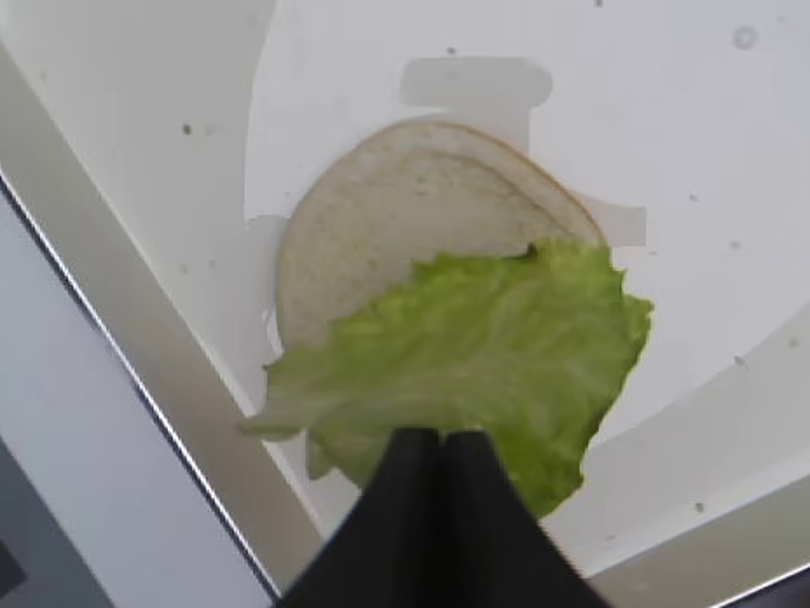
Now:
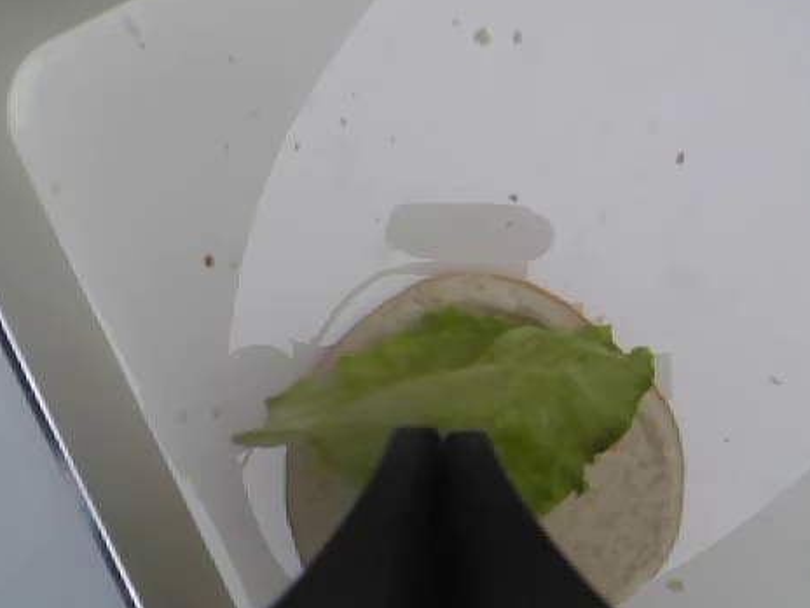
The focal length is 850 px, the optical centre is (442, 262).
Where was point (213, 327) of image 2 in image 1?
[202, 190]
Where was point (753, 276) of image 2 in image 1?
[675, 105]
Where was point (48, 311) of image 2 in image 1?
[54, 187]
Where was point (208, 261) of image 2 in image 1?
[186, 129]
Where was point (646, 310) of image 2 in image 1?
[582, 144]
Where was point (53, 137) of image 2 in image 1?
[34, 28]
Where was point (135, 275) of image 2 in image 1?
[126, 149]
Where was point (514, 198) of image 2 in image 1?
[451, 51]
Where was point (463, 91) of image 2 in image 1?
out of view
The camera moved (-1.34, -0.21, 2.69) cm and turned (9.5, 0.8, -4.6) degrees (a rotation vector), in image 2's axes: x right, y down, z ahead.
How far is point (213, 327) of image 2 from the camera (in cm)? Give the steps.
In image 1: (202, 190)
Lens distortion: small
Without the rotation = (202, 190) rotated by (-9.5, -0.8, 4.6) degrees = (191, 312)
Parallax in x = 191 - 213 = -22 px
Pixels from centre = 191 - 442 = -251 px
Depth = (focal length · move right - pixels from centre · move ahead) / parallax = (850 · (-1.34) - (-251) · 2.69) / (-22) = (-1139 - (-675.19)) / (-22) = -463.81 / (-22) = 21.1 cm
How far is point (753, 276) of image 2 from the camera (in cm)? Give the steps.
In image 1: (675, 105)
Lens distortion: small
Without the rotation = (675, 105) rotated by (-9.5, -0.8, 4.6) degrees = (665, 266)
Parallax in x = 665 - 753 = -88 px
Pixels from centre = 665 - 442 = 223 px
Depth = (focal length · move right - pixels from centre · move ahead) / parallax = (850 · (-1.34) - 223 · 2.69) / (-88) = (-1139 - 599.87) / (-88) = -1738.87 / (-88) = 19.8 cm
